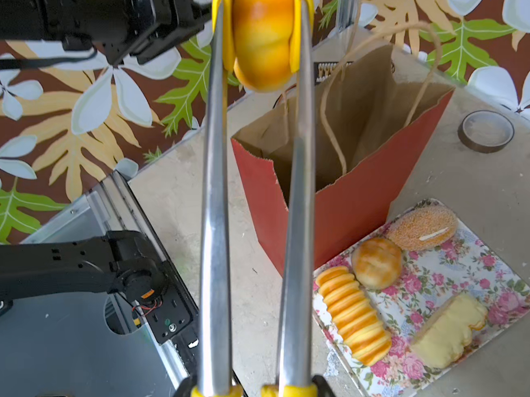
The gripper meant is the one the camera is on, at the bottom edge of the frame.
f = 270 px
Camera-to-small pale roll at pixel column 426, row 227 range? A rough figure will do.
435 millimeters
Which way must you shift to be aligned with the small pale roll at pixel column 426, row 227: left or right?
Right
